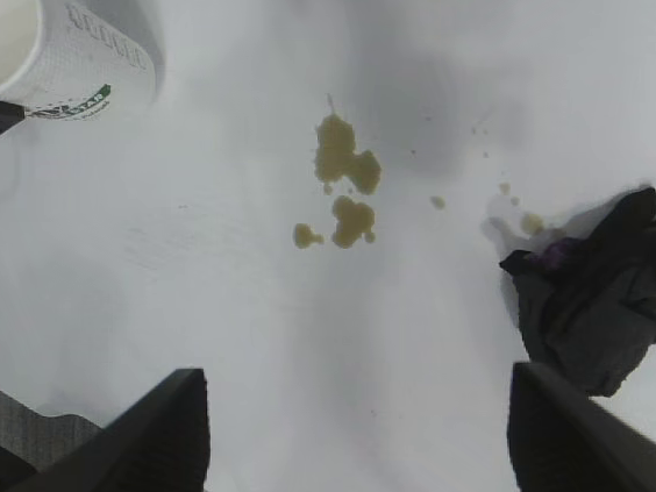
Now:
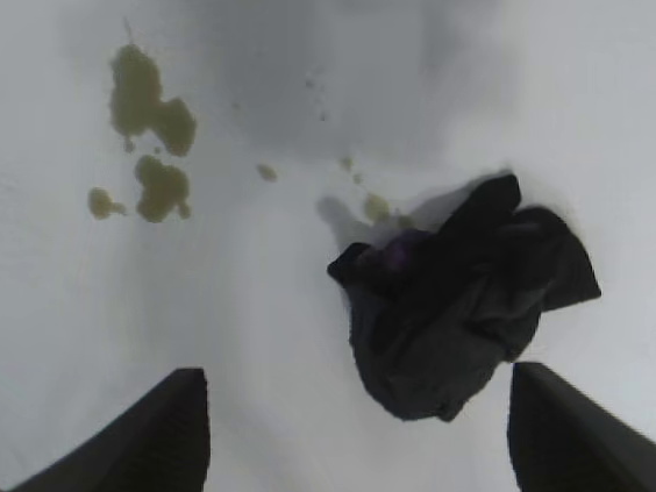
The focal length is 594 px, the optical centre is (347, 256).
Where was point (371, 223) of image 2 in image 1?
[528, 237]
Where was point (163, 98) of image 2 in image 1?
[356, 151]
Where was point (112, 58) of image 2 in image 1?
[318, 126]
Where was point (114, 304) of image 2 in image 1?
[309, 317]
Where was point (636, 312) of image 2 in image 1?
out of view
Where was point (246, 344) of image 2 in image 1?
[418, 347]
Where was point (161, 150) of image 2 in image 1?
[353, 191]
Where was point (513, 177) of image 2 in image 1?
[652, 189]
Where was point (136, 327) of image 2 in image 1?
[326, 336]
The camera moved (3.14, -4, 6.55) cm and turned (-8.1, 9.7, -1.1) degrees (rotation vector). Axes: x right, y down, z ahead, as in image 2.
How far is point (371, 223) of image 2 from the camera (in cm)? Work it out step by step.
Same point in image 1: (528, 237)
Lens distortion: small
Without the rotation = (528, 237) rotated by (8.1, -9.7, 1.1) degrees = (425, 157)
Disparity in y = 157 - 223 = -66 px
Pixels from centre = 157 - 256 = -99 px
Depth = (focal length × move down - pixels from centre × move ahead) / disparity = (594 × (-4) - (-99) × 6.55) / (-66) = (-2376 - (-648.45)) / (-66) = -1727.55 / (-66) = 26.2 cm
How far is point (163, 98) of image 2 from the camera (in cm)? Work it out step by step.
Same point in image 1: (356, 151)
Lens distortion: small
Without the rotation = (356, 151) rotated by (8.1, -9.7, 1.1) degrees = (256, 59)
Disparity in x = 256 - 163 = 93 px
Pixels from centre = 256 - 347 = -91 px
Depth = (focal length × move right - pixels from centre × move ahead) / disparity = (594 × 3.14 - (-91) × 6.55) / 93 = (1865.16 - (-596.05)) / 93 = 2461.21 / 93 = 26.5 cm
